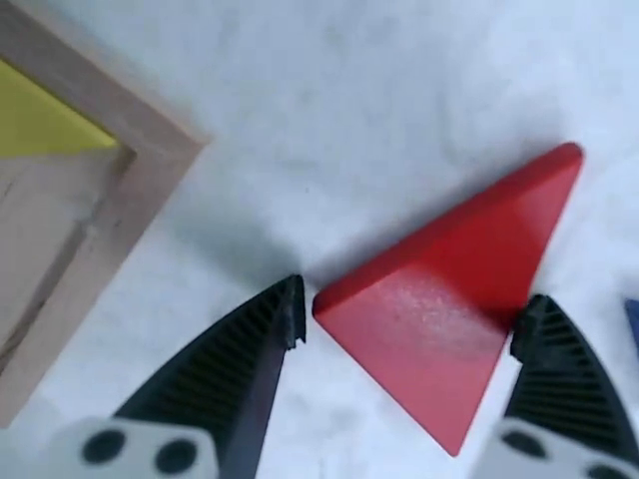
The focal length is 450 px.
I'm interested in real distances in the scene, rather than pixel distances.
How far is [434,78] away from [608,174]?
5.1cm

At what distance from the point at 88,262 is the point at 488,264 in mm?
108

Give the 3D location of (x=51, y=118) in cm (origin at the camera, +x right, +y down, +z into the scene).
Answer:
(-5.9, -2.6, 10.2)

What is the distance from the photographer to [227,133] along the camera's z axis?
0.112 meters

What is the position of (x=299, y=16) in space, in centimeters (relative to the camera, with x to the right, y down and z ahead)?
(-0.3, -4.8, 10.0)

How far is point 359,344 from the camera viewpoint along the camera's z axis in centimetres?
12.3

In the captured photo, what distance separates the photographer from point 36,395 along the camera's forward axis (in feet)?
0.510

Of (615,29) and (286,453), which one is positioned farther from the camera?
(286,453)

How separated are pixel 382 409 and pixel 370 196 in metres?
0.078

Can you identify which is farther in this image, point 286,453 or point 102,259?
point 286,453

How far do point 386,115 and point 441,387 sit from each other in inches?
3.06

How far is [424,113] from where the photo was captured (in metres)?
0.108

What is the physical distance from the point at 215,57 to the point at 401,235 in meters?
0.064

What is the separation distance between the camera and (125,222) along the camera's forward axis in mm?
121

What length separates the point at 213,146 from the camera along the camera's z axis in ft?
0.373

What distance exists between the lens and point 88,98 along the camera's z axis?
4.18 inches

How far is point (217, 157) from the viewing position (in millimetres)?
115

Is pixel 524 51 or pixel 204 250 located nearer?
pixel 524 51

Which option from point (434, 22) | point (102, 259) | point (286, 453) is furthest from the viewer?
point (286, 453)

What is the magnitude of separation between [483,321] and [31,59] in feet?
0.415

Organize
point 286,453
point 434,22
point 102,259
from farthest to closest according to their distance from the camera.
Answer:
point 286,453
point 102,259
point 434,22

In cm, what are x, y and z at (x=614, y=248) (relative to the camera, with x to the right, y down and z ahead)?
(8.0, 0.4, 12.1)

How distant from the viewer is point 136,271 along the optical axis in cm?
13.2
